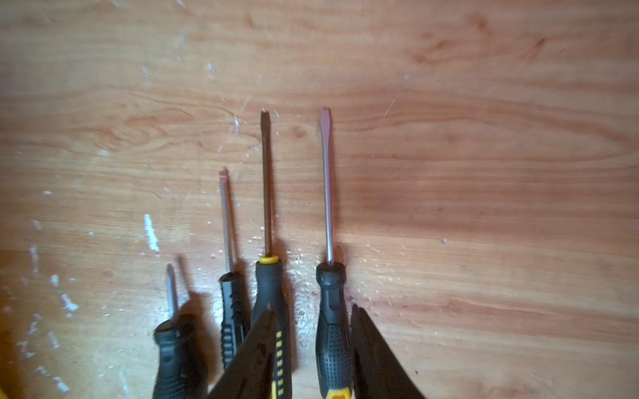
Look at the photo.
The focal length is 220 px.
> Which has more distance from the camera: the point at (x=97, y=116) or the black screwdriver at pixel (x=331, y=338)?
the point at (x=97, y=116)
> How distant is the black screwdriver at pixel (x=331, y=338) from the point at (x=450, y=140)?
146 millimetres
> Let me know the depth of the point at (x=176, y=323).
159 millimetres
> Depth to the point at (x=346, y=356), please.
142 millimetres
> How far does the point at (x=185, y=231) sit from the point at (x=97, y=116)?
108 millimetres
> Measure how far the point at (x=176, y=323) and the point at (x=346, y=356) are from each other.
120 millimetres
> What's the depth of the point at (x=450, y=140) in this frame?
154 millimetres
